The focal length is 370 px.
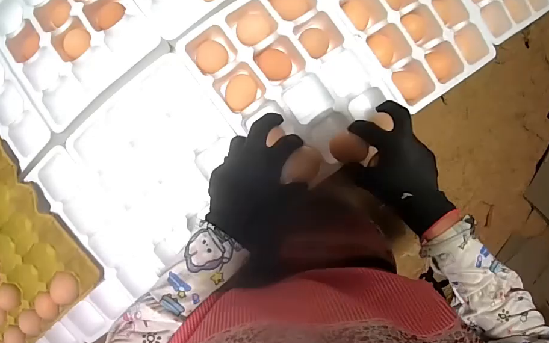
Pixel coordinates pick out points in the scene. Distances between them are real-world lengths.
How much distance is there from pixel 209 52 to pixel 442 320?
400 mm

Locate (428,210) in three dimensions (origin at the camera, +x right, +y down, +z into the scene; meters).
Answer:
(0.159, 0.038, 0.357)

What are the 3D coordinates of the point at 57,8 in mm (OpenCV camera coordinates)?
(-305, -236, 421)

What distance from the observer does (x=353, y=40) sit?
435 millimetres

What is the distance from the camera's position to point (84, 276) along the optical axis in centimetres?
41.9

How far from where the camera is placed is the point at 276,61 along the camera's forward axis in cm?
48.3

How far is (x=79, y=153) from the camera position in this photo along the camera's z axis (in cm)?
43.1

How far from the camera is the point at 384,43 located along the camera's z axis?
18.62 inches

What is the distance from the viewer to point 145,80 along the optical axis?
426 mm

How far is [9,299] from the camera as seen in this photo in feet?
1.337

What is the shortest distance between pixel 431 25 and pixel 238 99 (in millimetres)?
296

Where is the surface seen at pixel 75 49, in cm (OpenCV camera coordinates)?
(-26.4, -16.8, 42.4)

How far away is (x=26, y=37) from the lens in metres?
0.409

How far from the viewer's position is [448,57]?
486 millimetres

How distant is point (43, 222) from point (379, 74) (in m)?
0.469
